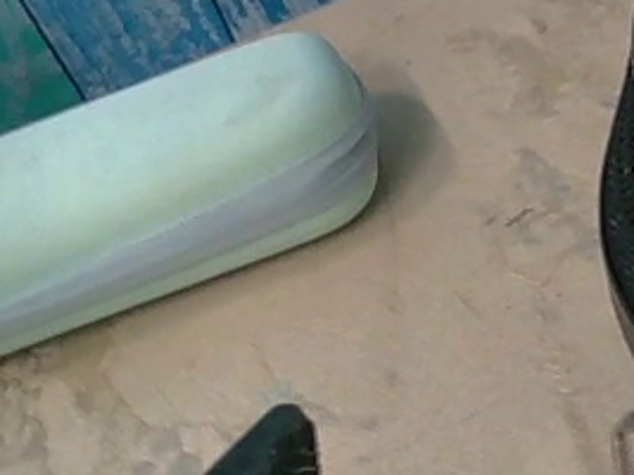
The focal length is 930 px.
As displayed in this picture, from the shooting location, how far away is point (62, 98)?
49.1 cm

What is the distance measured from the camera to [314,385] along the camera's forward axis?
25.2 cm

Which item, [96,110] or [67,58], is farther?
[67,58]

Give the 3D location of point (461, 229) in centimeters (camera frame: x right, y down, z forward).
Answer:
(4.3, -0.2, 27.3)

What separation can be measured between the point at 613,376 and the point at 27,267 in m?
0.164

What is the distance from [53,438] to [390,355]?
9.7 cm

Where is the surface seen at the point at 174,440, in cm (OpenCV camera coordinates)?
(-3.6, 5.2, 25.8)

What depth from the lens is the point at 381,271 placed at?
0.274 m

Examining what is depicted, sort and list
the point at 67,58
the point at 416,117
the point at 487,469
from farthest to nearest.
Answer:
the point at 67,58
the point at 416,117
the point at 487,469

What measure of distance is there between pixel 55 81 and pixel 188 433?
27.8cm

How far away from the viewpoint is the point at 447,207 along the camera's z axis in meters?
0.283

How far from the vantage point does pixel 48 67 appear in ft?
1.573

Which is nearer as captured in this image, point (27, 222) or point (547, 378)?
point (547, 378)

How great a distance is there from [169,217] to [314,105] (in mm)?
51

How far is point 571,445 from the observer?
0.209m

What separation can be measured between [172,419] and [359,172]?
0.085 m

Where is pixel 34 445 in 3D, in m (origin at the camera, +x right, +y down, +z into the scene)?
(-0.075, 0.056, 0.278)

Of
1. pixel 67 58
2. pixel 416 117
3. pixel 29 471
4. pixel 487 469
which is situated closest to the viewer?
pixel 487 469

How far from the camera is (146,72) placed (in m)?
0.490

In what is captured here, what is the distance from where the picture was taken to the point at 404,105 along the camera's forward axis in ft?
1.081

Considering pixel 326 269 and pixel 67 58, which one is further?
pixel 67 58

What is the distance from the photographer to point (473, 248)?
0.871 feet

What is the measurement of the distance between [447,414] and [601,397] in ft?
0.124
